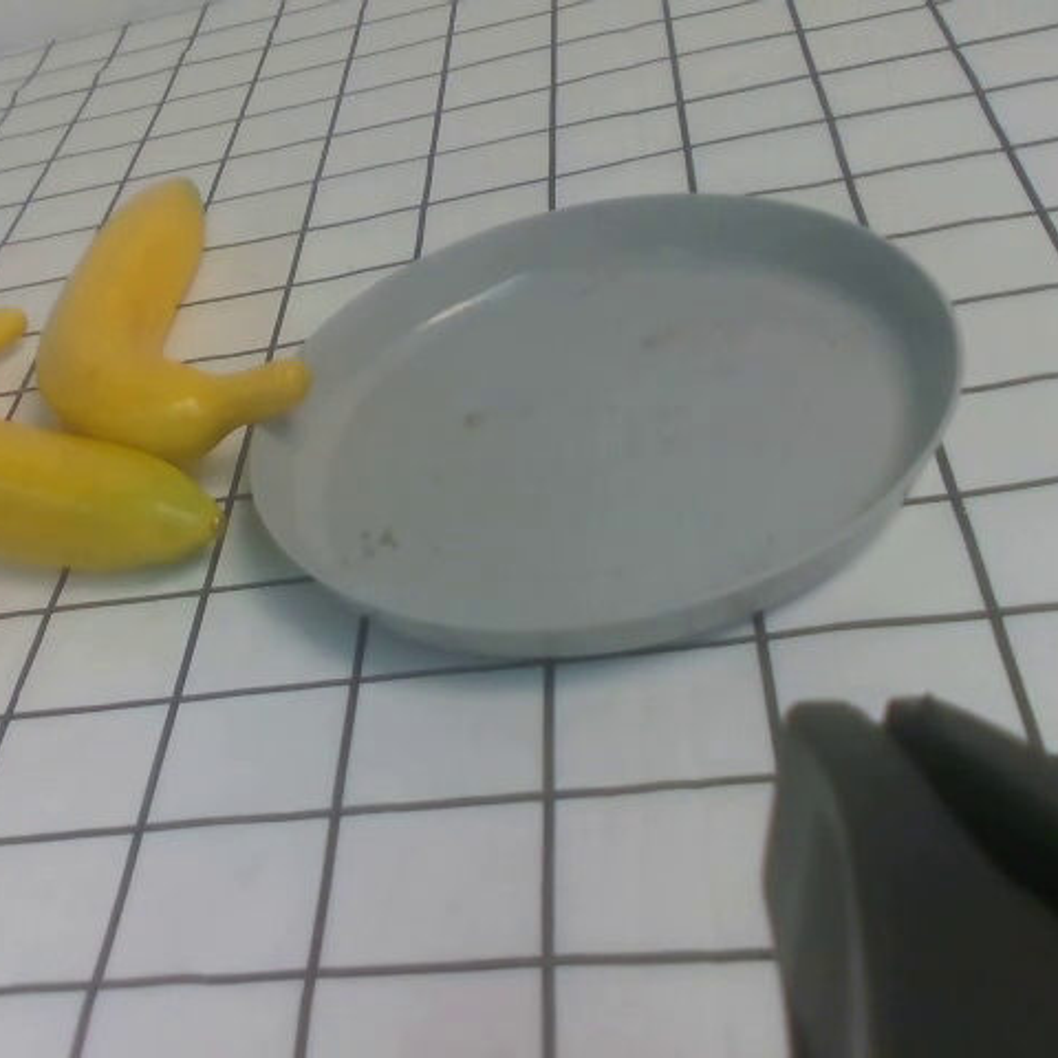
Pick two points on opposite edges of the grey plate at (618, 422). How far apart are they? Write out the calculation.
Physical size ~ 18.6 cm
Edge pixels: (251, 492), (958, 363)
Size in the image = sqrt((958 - 251)**2 + (492 - 363)**2) = 719 px
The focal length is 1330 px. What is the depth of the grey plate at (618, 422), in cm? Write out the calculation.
Depth = focal length * physical size / size in the image = 1330 * 18.6 / 719 = 34.4 cm
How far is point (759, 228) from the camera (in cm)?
40.5
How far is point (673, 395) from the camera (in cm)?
37.6
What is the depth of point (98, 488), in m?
0.37
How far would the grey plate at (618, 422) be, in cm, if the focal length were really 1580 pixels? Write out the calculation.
Depth = focal length * physical size / size in the image = 1580 * 18.6 / 719 = 40.9 cm
